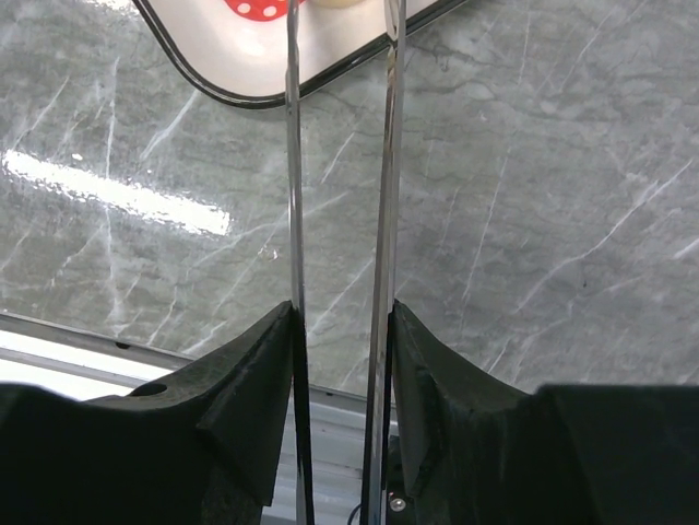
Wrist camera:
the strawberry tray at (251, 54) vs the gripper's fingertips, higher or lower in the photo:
higher
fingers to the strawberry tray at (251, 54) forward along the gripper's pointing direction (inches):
5
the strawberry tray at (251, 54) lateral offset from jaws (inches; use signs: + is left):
2
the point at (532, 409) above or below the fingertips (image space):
below
